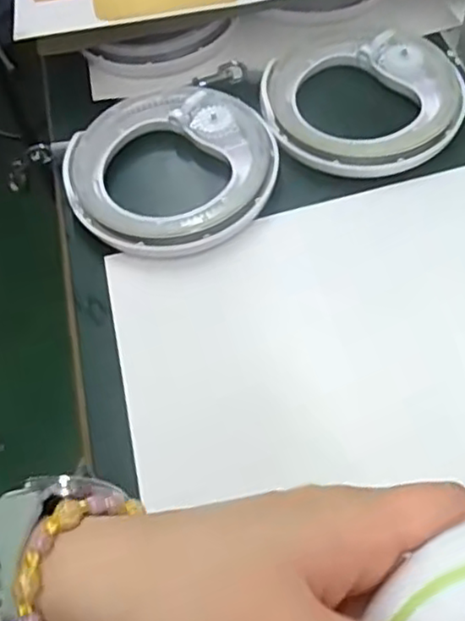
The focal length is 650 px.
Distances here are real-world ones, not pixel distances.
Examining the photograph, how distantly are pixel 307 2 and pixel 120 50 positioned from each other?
5.67 inches

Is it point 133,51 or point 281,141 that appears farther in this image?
point 133,51

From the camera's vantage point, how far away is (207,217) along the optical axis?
0.375 metres

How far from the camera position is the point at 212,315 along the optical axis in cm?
38.0

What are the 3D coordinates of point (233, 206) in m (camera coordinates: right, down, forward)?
(0.001, -0.062, 0.378)

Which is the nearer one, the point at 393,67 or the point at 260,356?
the point at 260,356

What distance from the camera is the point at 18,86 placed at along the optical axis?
1407 mm

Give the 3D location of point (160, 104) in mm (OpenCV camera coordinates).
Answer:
(-50, -141, 432)

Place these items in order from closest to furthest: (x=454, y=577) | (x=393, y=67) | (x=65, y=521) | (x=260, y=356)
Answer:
(x=454, y=577) < (x=65, y=521) < (x=260, y=356) < (x=393, y=67)

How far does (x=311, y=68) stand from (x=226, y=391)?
0.754 ft

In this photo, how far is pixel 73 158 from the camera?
15.98 inches

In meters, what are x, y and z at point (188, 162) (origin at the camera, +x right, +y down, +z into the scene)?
(-0.031, -0.104, 0.449)

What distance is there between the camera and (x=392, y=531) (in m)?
0.193

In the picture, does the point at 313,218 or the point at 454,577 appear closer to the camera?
the point at 454,577

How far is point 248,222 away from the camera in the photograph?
0.387m

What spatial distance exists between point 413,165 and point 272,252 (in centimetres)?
10.6

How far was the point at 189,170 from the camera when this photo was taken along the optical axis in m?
0.449

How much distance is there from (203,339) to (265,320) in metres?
0.038

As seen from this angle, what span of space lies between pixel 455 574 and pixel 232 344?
206mm

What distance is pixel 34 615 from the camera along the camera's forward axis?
0.663 feet

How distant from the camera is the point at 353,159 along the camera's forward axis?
1.288 ft

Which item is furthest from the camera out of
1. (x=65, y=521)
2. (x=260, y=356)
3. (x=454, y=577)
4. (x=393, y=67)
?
(x=393, y=67)
